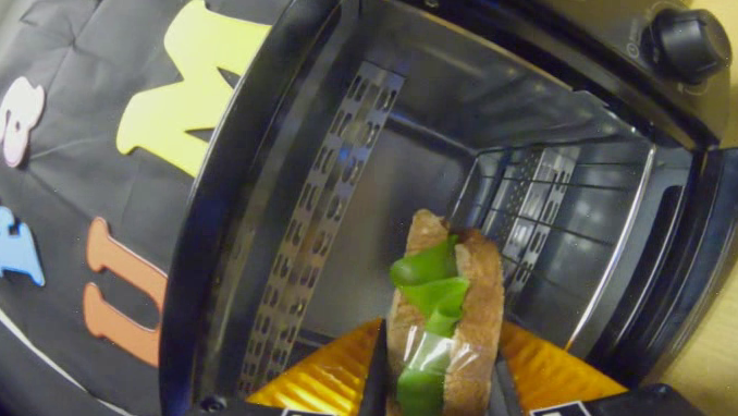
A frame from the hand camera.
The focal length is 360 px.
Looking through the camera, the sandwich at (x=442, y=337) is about 0.10 m away.
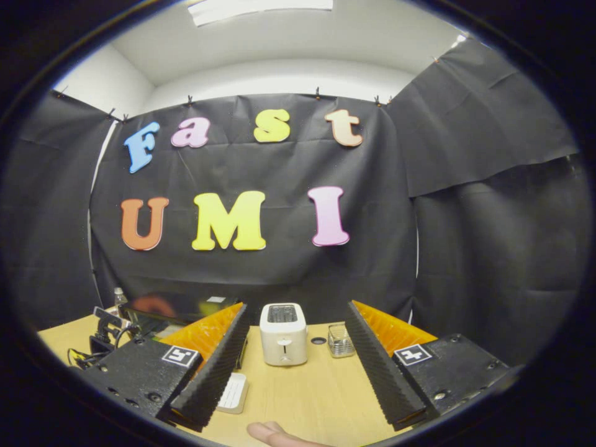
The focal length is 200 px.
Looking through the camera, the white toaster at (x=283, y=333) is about 0.43 m away.
